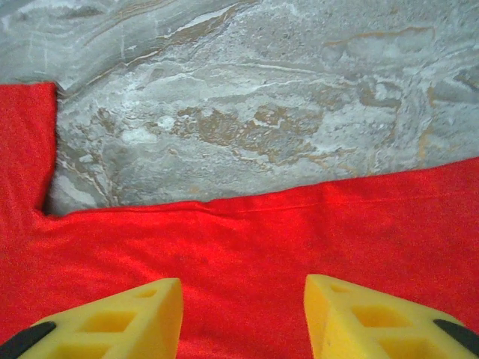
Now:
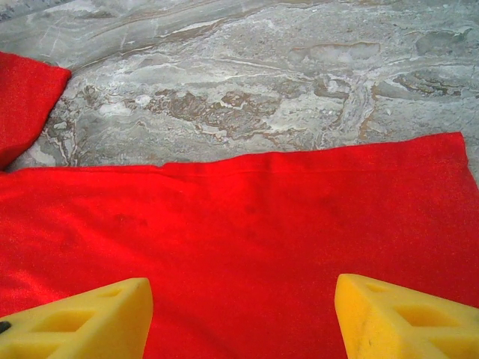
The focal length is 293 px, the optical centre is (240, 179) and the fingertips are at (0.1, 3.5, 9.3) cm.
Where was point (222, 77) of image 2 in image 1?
[249, 88]
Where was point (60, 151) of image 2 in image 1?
[95, 188]
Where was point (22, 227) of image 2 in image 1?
[87, 271]
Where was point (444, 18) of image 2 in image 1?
out of view
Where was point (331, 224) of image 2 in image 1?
[395, 257]
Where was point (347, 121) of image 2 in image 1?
[402, 136]
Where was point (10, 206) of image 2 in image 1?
[69, 251]
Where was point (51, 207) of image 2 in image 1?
[108, 250]
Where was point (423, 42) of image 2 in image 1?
out of view
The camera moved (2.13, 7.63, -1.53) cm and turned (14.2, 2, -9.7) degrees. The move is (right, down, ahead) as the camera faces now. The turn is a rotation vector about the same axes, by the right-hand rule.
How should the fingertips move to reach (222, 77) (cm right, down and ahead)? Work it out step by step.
Match in image 1: (249, 88)
Lens distortion: small
Without the rotation = (249, 88) rotated by (-14.2, -2, 9.7) degrees = (247, 165)
Shift in y = 165 − 77 = 88 px
Pixels from centre = 165 − 179 = -14 px
Depth = (focal length × move down − pixels from centre × move ahead) ÷ shift = (293 × 7.63 − (-14) × (-1.53)) ÷ 88 = (2235.59 − 21.42) ÷ 88 = 2214.17 ÷ 88 = 25.2 cm
Right of the camera = (x − centre x) × depth ÷ focal length = (222 − 240) × 25.2 ÷ 293 = -1.5 cm
Down from the camera = (y − centre y) × depth ÷ focal length = (77 − 179) × 25.2 ÷ 293 = -8.8 cm
Offset = (right, down, depth) − fingertips = (-1.5, -8.8, 25.2) − (0.1, 3.5, 9.3) = (-1.6, -12.3, 15.9) cm
Would closing now pinch that exact spot? no
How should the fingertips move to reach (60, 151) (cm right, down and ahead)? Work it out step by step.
Match in image 1: (95, 188)
Lens distortion: small
Without the rotation = (95, 188) rotated by (-14.2, -2, 9.7) degrees = (72, 236)
Shift in y = 236 − 151 = 85 px
Pixels from centre = 236 − 179 = 57 px
Depth = (focal length × move down − pixels from centre × move ahead) ÷ shift = (293 × 7.63 − 57 × (-1.53)) ÷ 85 = (2235.59 − (-87.21)) ÷ 85 = 2322.8 ÷ 85 = 27.3 cm
Right of the camera ≈ -16.9 cm
Down from the camera ≈ -2.7 cm
Offset = (right, down, depth) − fingertips = (-16.9, -2.7, 27.3) − (0.1, 3.5, 9.3) = (-17.0, -6.2, 18.0) cm
Would closing now pinch that exact spot? no
